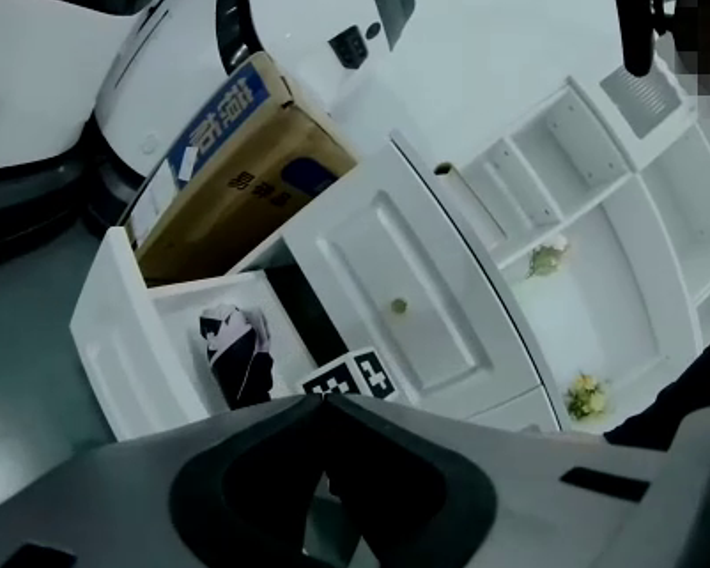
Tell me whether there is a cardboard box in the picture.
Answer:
Yes, there is a cardboard box in the picture.
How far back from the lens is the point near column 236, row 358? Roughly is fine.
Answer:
31 cm
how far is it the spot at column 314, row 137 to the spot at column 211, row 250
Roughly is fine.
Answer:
37 cm
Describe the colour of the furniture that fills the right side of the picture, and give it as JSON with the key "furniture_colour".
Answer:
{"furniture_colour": "white"}
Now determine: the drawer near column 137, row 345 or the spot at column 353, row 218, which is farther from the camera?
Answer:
The spot at column 353, row 218
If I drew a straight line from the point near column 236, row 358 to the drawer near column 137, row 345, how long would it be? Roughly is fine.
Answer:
15 cm
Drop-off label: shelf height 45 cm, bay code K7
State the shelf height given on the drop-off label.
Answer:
45 cm
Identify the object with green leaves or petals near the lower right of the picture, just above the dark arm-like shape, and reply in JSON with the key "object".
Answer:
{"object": "small bunch of yellow flowers"}
